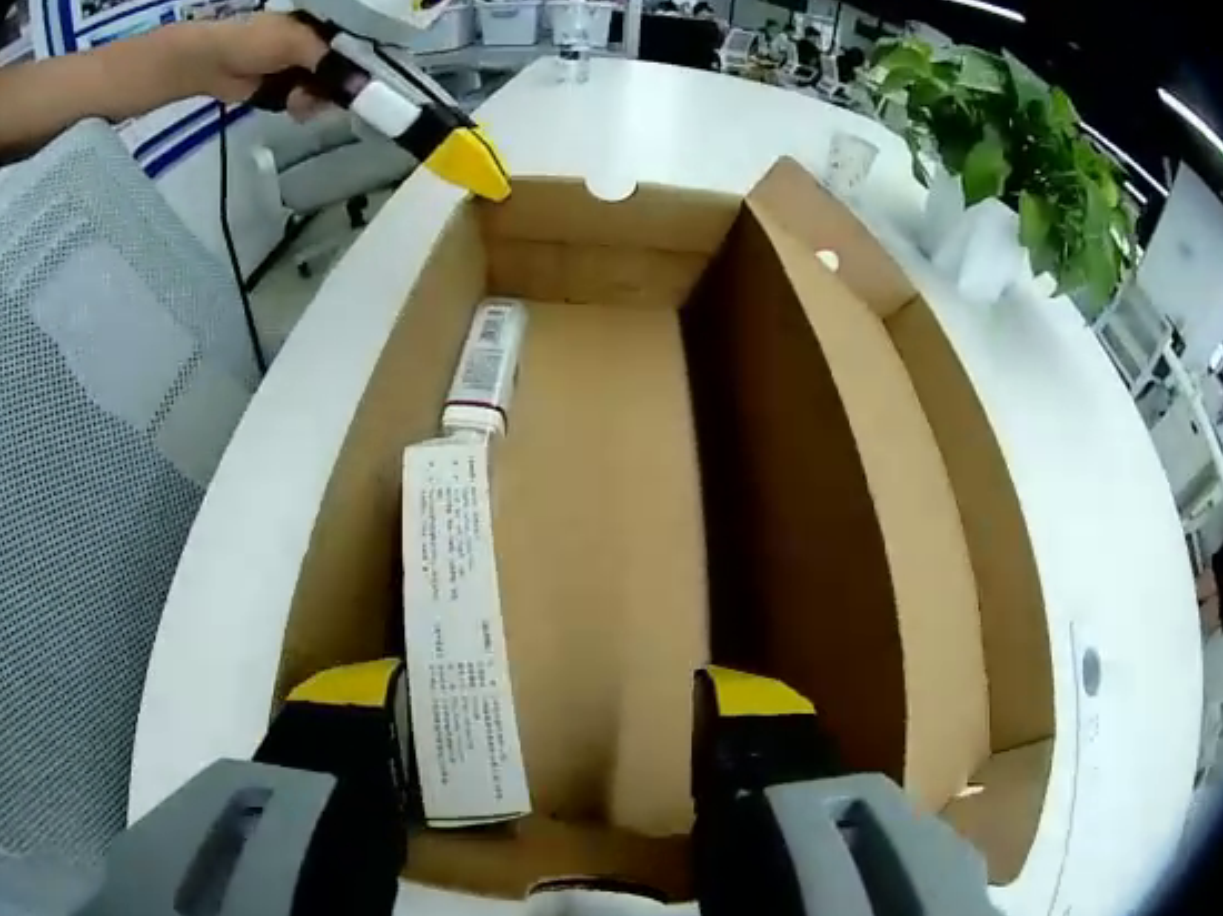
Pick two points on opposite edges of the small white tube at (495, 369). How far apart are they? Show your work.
True size: about 2.8 cm
Endpoints: (459, 362), (516, 373)
Size in the image = sqrt((516 - 459)^2 + (373 - 362)^2) = 58 px
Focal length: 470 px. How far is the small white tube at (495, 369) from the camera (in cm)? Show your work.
Depth = focal length * true size / size in the image = 470 * 2.8 / 58 = 22.7 cm
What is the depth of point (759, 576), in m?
0.17
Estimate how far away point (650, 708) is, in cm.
15.9
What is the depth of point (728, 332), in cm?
23.5
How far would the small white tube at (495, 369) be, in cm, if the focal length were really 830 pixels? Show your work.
Depth = focal length * true size / size in the image = 830 * 2.8 / 58 = 40.1 cm
